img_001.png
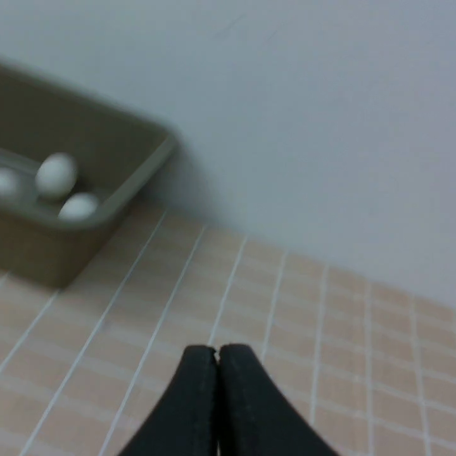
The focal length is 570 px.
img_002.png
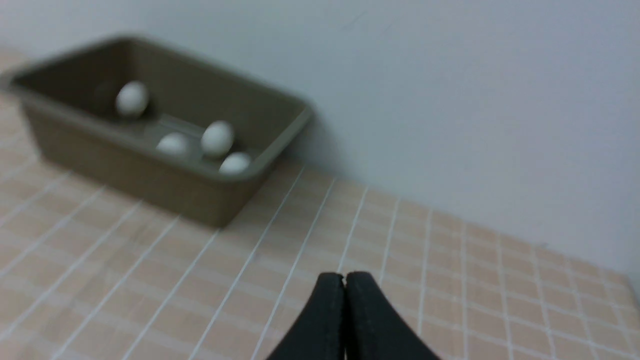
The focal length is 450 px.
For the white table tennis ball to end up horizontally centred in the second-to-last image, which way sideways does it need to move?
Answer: right
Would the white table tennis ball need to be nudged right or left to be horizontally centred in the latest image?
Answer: right
